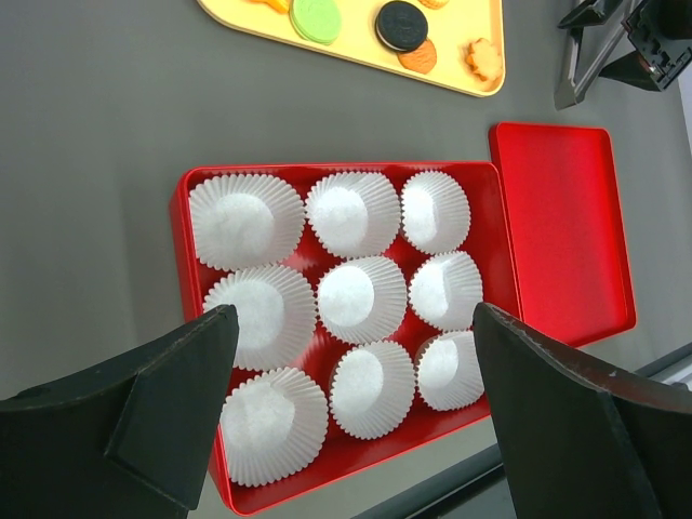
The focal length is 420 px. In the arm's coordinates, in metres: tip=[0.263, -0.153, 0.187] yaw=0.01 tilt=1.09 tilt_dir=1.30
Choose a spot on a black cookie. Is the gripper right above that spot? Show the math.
Black cookie: pixel (400, 24)
Going straight down, the gripper lands at: (246, 318)
Offset right in the picture ≈ 0.120 m
Offset up in the picture ≈ 0.255 m
Picture right, in the arm's axes = (cos(yaw), sin(yaw)) = (cos(0.01), sin(0.01)) = (1.000, 0.010)
Picture up, in the arm's axes = (-sin(yaw), cos(yaw)) = (-0.010, 1.000)
Move = offset right × picture right + offset up × picture up = 0.120 × (1.000, 0.010) + 0.255 × (-0.010, 1.000) = (0.117, 0.256) m
Target = tip + move = (0.263, -0.153) + (0.117, 0.256) = (0.380, 0.103) m
Length of the move = √(0.117² + 0.256²) = 0.281 m
Lined up (within 0.02 m)? 0.281 ≥ 0.02, so no
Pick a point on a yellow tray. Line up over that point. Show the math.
Yellow tray: pixel (462, 22)
Going straight down, the gripper lands at: (246, 318)
Offset right in the picture ≈ 0.205 m
Offset up in the picture ≈ 0.299 m
Picture right, in the arm's axes = (cos(yaw), sin(yaw)) = (cos(0.01), sin(0.01)) = (1.000, 0.010)
Picture up, in the arm's axes = (-sin(yaw), cos(yaw)) = (-0.010, 1.000)
Move = offset right × picture right + offset up × picture up = 0.205 × (1.000, 0.010) + 0.299 × (-0.010, 1.000) = (0.202, 0.301) m
Target = tip + move = (0.263, -0.153) + (0.202, 0.301) = (0.465, 0.148) m
Length of the move = √(0.202² + 0.301²) = 0.362 m
Lined up before moving (within 0.02 m)? 0.362 ≥ 0.02, so no
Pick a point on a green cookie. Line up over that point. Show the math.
Green cookie: pixel (316, 18)
Going straight down, the gripper lands at: (246, 318)
Offset right in the picture ≈ 0.044 m
Offset up in the picture ≈ 0.239 m
Picture right, in the arm's axes = (cos(yaw), sin(yaw)) = (cos(0.01), sin(0.01)) = (1.000, 0.010)
Picture up, in the arm's axes = (-sin(yaw), cos(yaw)) = (-0.010, 1.000)
Move = offset right × picture right + offset up × picture up = 0.044 × (1.000, 0.010) + 0.239 × (-0.010, 1.000) = (0.042, 0.239) m
Target = tip + move = (0.263, -0.153) + (0.042, 0.239) = (0.305, 0.086) m
Length of the move = √(0.042² + 0.239²) = 0.243 m
Lined up before moving (within 0.02 m)? 0.243 ≥ 0.02, so no
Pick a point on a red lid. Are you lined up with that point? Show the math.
Red lid: pixel (556, 168)
Going straight down, the gripper lands at: (246, 318)
Offset right in the picture ≈ 0.345 m
Offset up in the picture ≈ 0.172 m
Picture right, in the arm's axes = (cos(yaw), sin(yaw)) = (cos(0.01), sin(0.01)) = (1.000, 0.010)
Picture up, in the arm's axes = (-sin(yaw), cos(yaw)) = (-0.010, 1.000)
Move = offset right × picture right + offset up × picture up = 0.345 × (1.000, 0.010) + 0.172 × (-0.010, 1.000) = (0.343, 0.175) m
Target = tip + move = (0.263, -0.153) + (0.343, 0.175) = (0.606, 0.022) m
Length of the move = √(0.343² + 0.175²) = 0.385 m
Lined up (within 0.02 m)? 0.385 ≥ 0.02, so no
